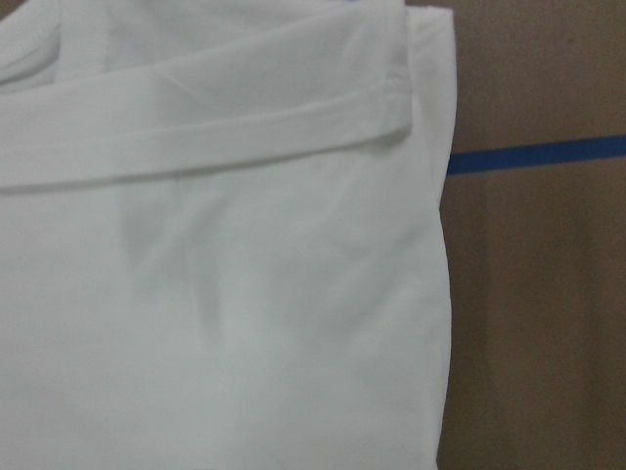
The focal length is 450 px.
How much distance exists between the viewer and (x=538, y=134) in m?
0.212

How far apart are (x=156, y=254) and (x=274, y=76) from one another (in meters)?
0.109

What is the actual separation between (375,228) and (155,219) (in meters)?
0.114

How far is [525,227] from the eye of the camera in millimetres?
213

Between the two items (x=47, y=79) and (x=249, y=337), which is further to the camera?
(x=47, y=79)

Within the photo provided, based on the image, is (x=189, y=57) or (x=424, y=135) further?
(x=189, y=57)

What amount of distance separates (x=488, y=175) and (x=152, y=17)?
19.1cm

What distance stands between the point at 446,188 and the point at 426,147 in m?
0.023

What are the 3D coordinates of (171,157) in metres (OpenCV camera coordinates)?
(-0.074, -0.040, 0.235)

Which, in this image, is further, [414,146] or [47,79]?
[47,79]

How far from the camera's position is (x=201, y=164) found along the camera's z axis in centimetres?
23.2

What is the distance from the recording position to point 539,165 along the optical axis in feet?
0.697

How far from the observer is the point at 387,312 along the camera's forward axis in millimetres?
214

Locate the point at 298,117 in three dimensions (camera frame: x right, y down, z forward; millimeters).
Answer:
(-8, -57, 223)

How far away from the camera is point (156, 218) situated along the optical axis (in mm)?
236

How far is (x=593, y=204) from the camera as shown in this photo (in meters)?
0.209

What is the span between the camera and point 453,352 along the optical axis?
0.715ft

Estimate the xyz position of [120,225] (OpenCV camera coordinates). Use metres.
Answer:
(-0.102, -0.004, 0.238)

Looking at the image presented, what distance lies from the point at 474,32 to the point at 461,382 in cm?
16.8

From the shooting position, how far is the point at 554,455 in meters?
0.211

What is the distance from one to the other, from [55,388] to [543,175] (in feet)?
0.890
